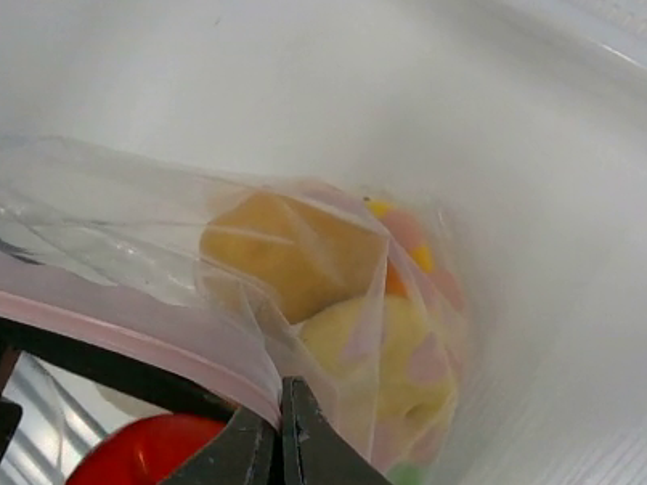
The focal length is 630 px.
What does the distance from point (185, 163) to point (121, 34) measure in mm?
121

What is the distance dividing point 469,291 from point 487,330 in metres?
0.025

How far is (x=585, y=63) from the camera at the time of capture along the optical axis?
1.268 feet

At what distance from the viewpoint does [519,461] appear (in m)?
0.349

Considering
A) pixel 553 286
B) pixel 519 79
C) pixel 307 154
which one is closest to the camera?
pixel 553 286

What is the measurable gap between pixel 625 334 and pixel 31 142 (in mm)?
432

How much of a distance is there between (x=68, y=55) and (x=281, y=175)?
20.8 centimetres

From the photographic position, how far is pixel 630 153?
14.57 inches

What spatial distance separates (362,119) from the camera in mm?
416

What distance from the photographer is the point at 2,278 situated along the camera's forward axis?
0.146m

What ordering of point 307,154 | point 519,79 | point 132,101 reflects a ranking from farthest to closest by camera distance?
point 132,101
point 307,154
point 519,79

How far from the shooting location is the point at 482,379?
36.4 cm

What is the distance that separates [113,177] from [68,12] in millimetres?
149

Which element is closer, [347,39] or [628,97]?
[628,97]

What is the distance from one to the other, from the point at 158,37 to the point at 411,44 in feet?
0.614

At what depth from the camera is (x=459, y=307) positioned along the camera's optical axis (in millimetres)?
371

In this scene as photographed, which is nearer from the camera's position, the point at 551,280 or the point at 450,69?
the point at 551,280

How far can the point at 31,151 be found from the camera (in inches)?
18.78

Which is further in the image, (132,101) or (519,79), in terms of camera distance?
(132,101)

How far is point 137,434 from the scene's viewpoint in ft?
0.507

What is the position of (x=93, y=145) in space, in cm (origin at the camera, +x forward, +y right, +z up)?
(46.7, -17.0, 7.2)

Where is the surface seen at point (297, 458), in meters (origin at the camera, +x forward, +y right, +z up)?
(0.093, -0.004, -0.033)

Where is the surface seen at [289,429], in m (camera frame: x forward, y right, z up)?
(0.107, -0.006, -0.032)
